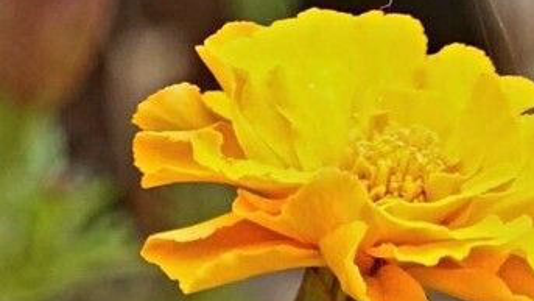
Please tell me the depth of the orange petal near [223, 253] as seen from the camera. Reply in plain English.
Depth: 0.265 metres.
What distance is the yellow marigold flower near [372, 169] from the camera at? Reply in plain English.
It's about 0.276 metres away.
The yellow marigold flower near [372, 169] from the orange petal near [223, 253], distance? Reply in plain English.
Roughly 0.018 metres in a straight line.
